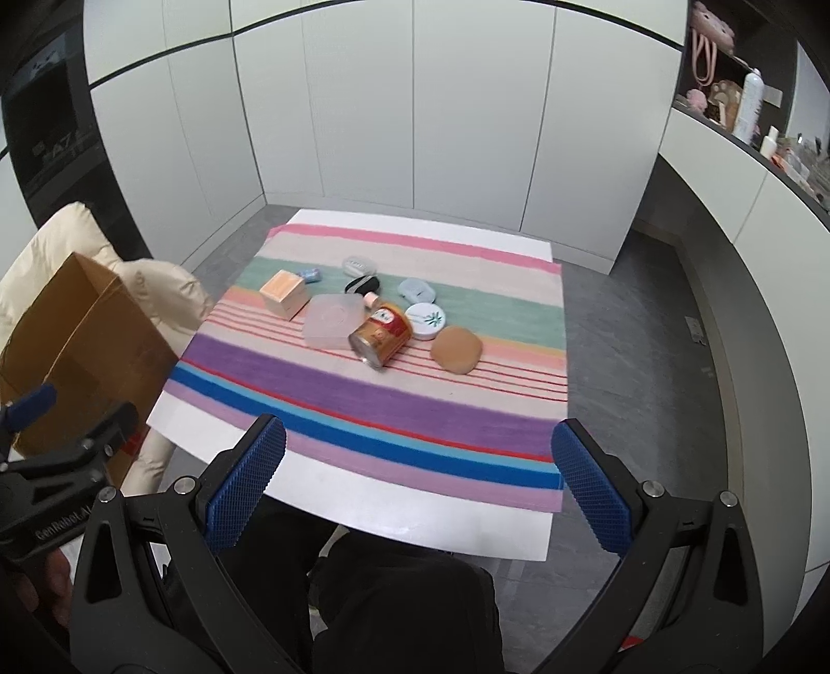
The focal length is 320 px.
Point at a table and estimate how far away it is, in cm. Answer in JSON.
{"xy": [363, 519], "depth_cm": 28.0}
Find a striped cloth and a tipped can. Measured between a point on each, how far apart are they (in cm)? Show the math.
Striped cloth: at (363, 405), depth: about 36.3 cm
Tipped can: at (382, 335), depth: about 36.6 cm
Difference in the image plane: about 8.5 cm
Depth difference = 36.6 - 36.3 = 0.3 cm
Straight-line distance = sqrt(difference in the image plane^2 + depth difference^2) = sqrt(8.5^2 + 0.3^2) = 8.5 cm
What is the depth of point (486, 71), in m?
0.79
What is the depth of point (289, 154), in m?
1.29
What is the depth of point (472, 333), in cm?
41.5
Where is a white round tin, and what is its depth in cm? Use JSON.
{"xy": [426, 322], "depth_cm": 42.4}
